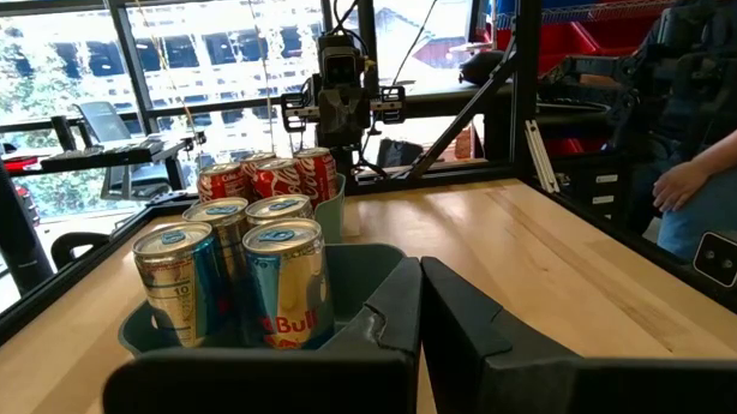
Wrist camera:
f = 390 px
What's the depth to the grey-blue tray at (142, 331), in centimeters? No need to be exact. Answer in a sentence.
The distance from the camera to the grey-blue tray at (142, 331) is 29 centimeters.

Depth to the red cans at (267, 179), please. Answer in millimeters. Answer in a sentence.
In this image, the depth of the red cans at (267, 179) is roughly 504 millimeters.

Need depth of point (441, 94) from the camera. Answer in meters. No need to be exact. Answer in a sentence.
From the lens, point (441, 94) is about 1.09 meters away.

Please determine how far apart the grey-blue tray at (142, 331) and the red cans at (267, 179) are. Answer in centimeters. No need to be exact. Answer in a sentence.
As the crow flies, the grey-blue tray at (142, 331) to the red cans at (267, 179) is 25 centimeters.

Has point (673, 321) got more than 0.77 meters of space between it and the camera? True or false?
false

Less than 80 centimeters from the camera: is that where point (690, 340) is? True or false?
true

